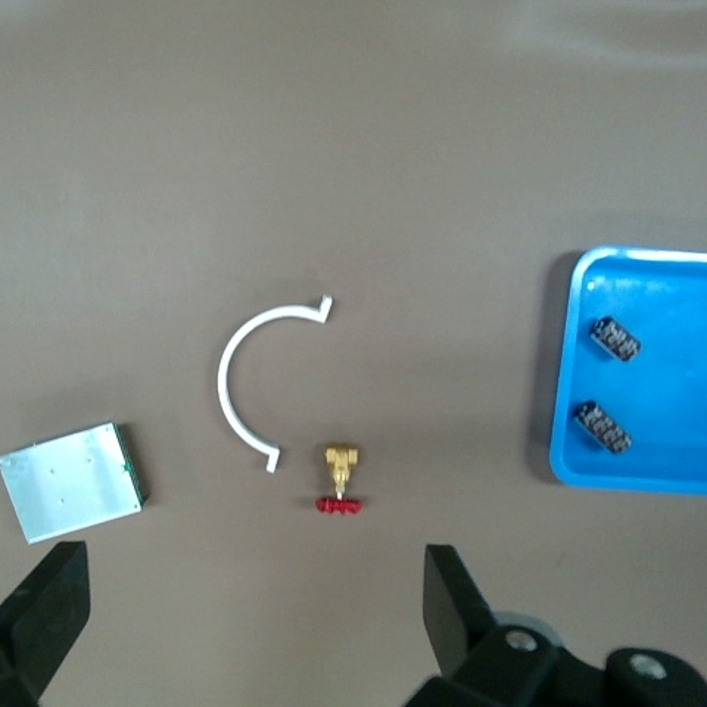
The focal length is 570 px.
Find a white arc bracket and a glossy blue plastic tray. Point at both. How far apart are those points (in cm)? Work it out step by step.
White arc bracket: pixel (282, 312), depth ≈ 60.2 cm
Glossy blue plastic tray: pixel (678, 301), depth ≈ 63.5 cm
Offset in the image plane ≈ 44.4 cm
Depth offset = 63.5 - 60.2 = 3.3 cm
Total distance = sqrt(offset in the image plane^2 + depth offset^2) = sqrt(44.4^2 + 3.3^2) = 44.5 cm
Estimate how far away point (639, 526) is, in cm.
66.4
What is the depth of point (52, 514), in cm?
60.4
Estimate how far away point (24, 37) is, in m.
0.591
